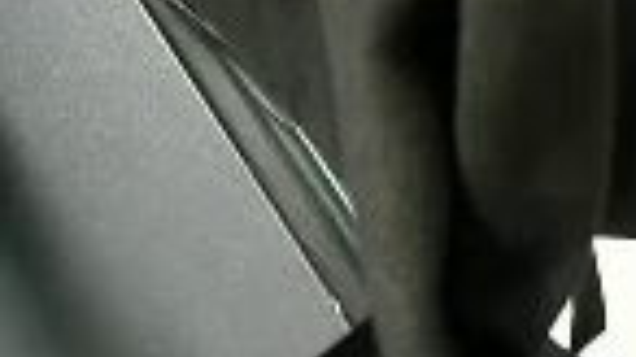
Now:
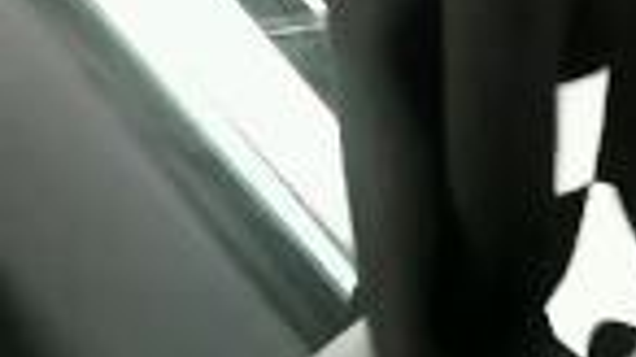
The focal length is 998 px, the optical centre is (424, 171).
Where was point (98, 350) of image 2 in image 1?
[94, 239]
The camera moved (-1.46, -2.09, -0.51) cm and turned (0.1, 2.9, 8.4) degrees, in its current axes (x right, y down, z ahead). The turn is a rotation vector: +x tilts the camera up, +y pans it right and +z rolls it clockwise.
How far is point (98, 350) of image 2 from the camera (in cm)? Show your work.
Match in image 1: (94, 239)
Lens distortion: small
With the camera's turn undone = (94, 239) rotated by (-0.1, -2.9, -8.4) degrees = (51, 294)
Shift in y = 294 - 350 = -56 px
Pixels from centre = 294 - 171 = 123 px
Depth = (focal length · move down - pixels from centre · move ahead) / shift = (998 · (-2.09) - 123 · (-0.51)) / (-56) = (-2085.82 - (-62.73)) / (-56) = -2023.09 / (-56) = 36.1 cm
